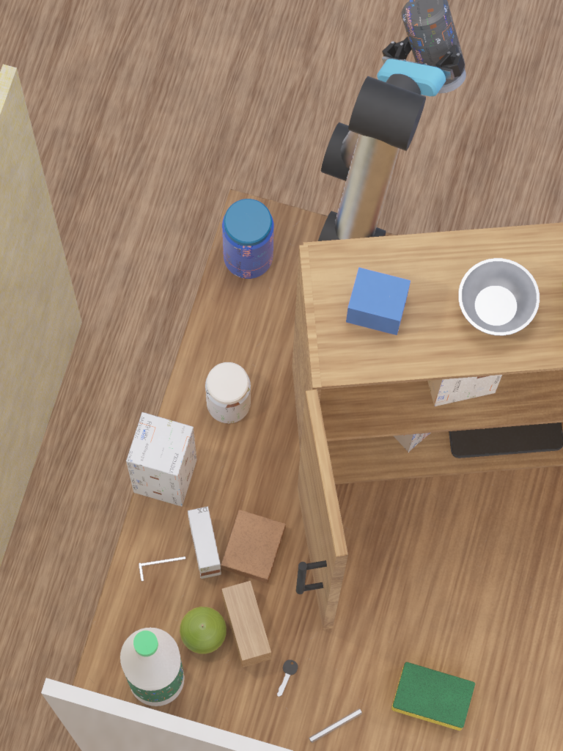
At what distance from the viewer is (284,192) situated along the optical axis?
4062 mm

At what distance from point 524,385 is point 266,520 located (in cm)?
42.4

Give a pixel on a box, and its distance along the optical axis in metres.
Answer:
(162, 459), 2.760 metres

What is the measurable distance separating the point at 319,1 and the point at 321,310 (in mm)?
1821

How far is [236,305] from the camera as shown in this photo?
3.013 metres

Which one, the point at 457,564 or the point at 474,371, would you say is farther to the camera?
the point at 457,564

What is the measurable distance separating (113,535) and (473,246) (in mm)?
1527

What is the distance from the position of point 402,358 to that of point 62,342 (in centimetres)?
147.4

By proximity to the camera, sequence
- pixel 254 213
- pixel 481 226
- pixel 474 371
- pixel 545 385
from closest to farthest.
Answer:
pixel 474 371 → pixel 545 385 → pixel 254 213 → pixel 481 226

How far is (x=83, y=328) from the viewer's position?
13.053ft

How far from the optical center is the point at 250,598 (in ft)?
9.279

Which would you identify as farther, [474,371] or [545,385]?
[545,385]

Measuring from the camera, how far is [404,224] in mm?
4046

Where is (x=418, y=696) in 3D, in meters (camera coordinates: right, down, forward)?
(0.184, 0.432, 2.822)

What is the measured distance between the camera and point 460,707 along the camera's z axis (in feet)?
9.246

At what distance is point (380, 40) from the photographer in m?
4.156

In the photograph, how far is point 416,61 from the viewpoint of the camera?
3017mm

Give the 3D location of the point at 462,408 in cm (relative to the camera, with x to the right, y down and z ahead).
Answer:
(23.4, 4.2, 270.7)
